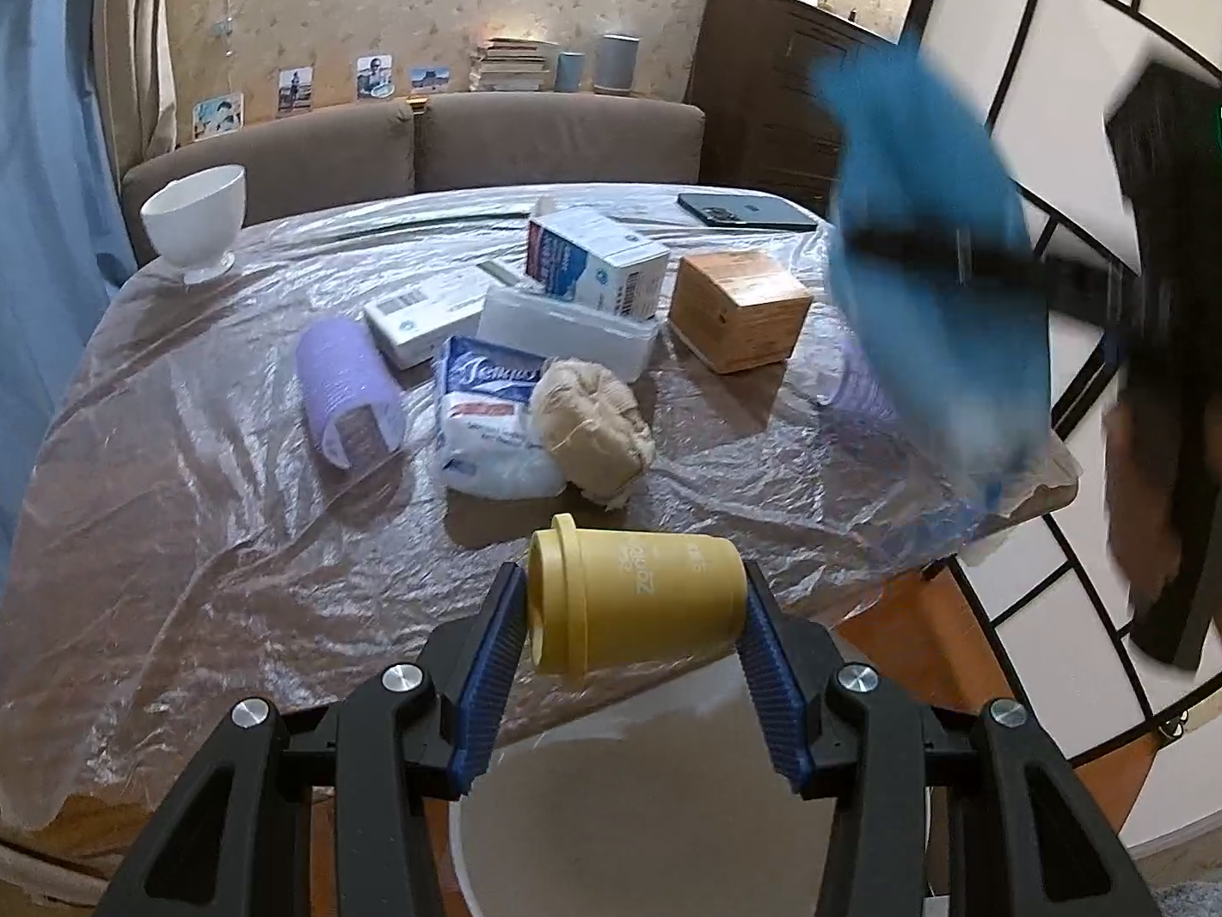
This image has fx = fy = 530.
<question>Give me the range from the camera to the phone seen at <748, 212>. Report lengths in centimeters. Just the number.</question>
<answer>47.5</answer>
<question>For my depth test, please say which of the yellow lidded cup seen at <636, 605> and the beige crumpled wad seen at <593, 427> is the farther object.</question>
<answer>beige crumpled wad</answer>
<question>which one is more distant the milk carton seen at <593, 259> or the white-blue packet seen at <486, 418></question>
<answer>milk carton</answer>
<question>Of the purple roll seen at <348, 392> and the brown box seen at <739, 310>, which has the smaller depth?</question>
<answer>purple roll</answer>
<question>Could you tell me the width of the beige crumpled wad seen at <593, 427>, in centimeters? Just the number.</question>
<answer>5.4</answer>
